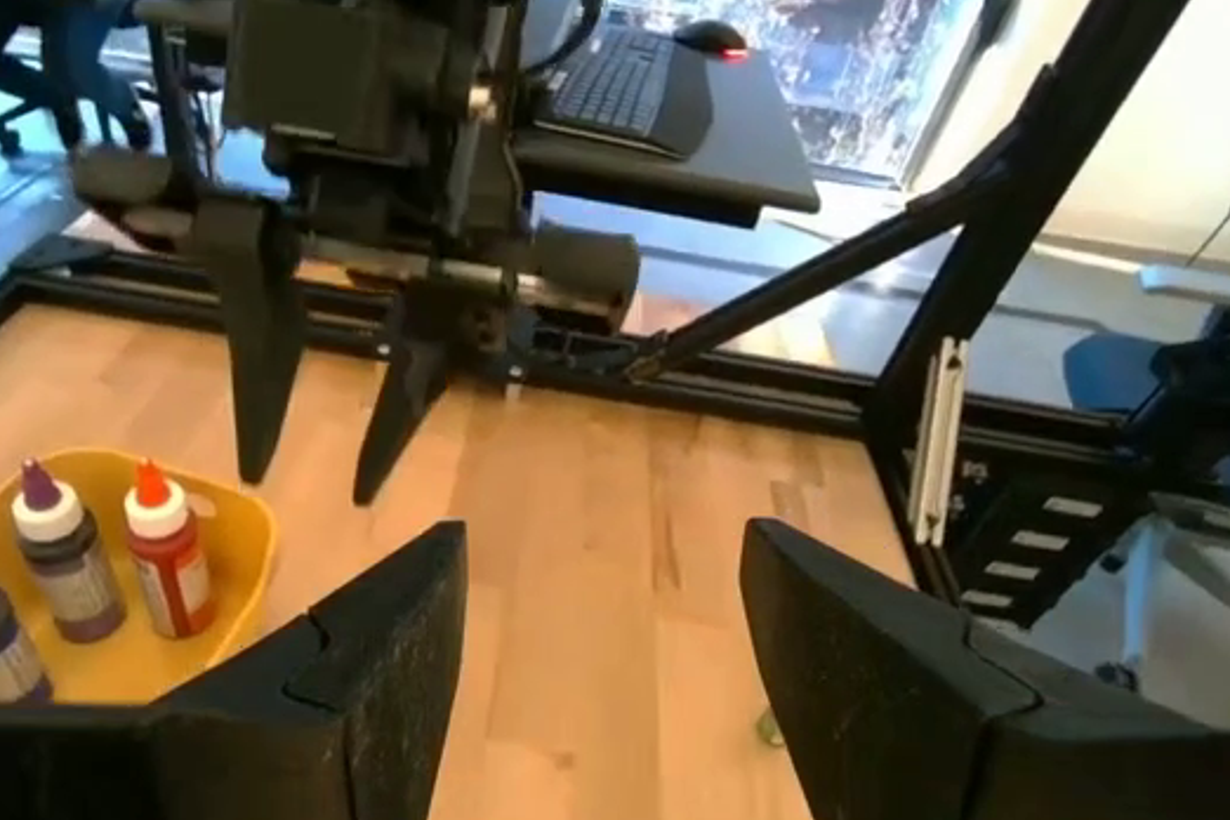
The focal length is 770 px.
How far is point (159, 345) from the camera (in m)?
0.62
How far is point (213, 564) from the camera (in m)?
0.44
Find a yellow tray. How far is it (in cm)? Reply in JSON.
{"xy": [121, 670], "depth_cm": 40.3}
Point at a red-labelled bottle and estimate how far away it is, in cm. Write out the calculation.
Location: (159, 514)
Endpoints: (135, 557), (196, 539)
Apparent span = √((196 − 135)² + (557 − 539)²) = 64 px
Actual span ≈ 3.0 cm
Distance from the camera = focal length × actual span ÷ apparent span = 770 × 3.0 ÷ 64 = 36.1 cm
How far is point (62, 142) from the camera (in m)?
2.81
